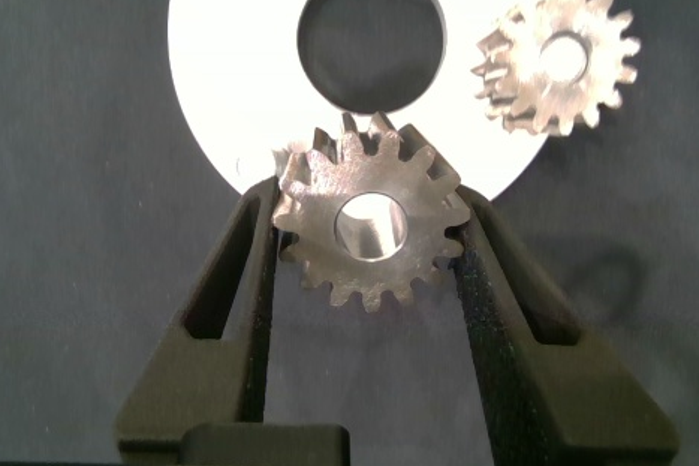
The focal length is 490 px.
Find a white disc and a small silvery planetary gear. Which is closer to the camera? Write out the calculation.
White disc: pixel (256, 108), depth ≈ 17.0 cm
Small silvery planetary gear: pixel (370, 209), depth ≈ 11.1 cm
Compare the depths: 11.1 < 17.0
Closer to the camera: small silvery planetary gear
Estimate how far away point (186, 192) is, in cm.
18.1
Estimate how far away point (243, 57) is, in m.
0.166
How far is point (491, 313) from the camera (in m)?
0.089
